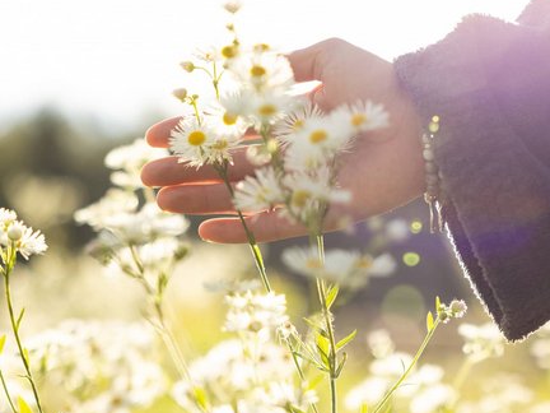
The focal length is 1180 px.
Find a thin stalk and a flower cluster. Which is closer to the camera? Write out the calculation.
Thin stalk: at (164, 328), depth ≈ 74.7 cm
Flower cluster: at (269, 131), depth ≈ 67.8 cm
Comparison: 67.8 < 74.7
Closer to the camera: flower cluster
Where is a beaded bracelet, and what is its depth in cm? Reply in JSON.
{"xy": [432, 177], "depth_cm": 82.6}
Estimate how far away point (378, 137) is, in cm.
85.5
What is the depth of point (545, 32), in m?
0.878
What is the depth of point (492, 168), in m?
0.792
